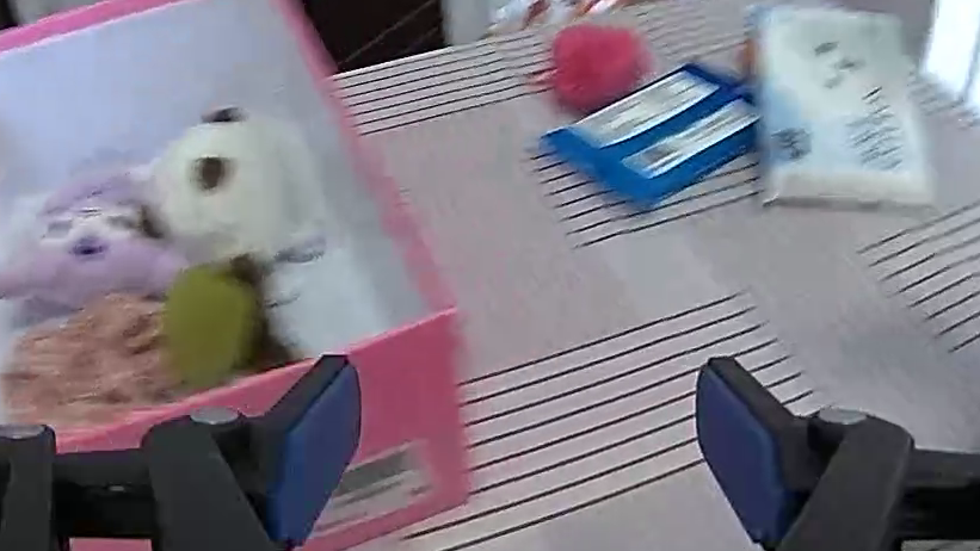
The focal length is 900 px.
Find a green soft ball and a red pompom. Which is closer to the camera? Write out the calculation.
Green soft ball: at (211, 322), depth ≈ 36.2 cm
Red pompom: at (596, 62), depth ≈ 52.5 cm
Comparison: 36.2 < 52.5
Answer: green soft ball
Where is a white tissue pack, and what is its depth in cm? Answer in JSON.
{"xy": [844, 119], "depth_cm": 47.0}
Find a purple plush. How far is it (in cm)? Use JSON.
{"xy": [86, 245], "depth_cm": 39.8}
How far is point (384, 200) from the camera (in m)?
0.31
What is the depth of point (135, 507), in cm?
8.7
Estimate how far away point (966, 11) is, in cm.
100.1
